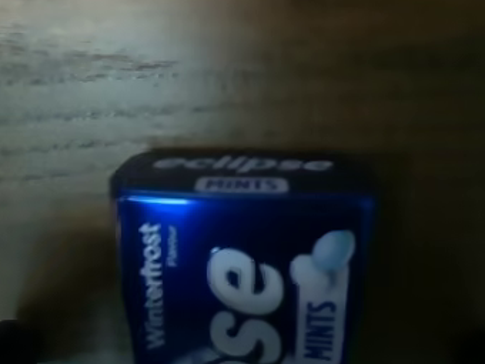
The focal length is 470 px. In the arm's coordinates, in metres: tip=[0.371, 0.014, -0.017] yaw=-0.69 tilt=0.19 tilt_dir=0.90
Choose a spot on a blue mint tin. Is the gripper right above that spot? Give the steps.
Blue mint tin: pixel (246, 281)
Where the gripper would land: (251, 323)
Error right in the image ~ -0.001 m
Error up in the image ~ 0.026 m
Image right, in the arm's axes = (cos(yaw), sin(yaw)) = (cos(-0.69), sin(-0.69)) = (0.771, -0.637)
Image up, in the arm's axes = (-sin(yaw), cos(yaw)) = (0.637, 0.771)
Move = error right * image right + error up * image up = -0.001 * (0.771, -0.637) + 0.026 * (0.637, 0.771) = (0.016, 0.021) m
Target = tip + move = (0.371, 0.014) + (0.016, 0.021) = (0.387, 0.035) m
Distance to move = sqrt(0.016**2 + 0.021**2) = 0.026 m
Lined up (within 0.02 m)? 0.026 >= 0.02, so no
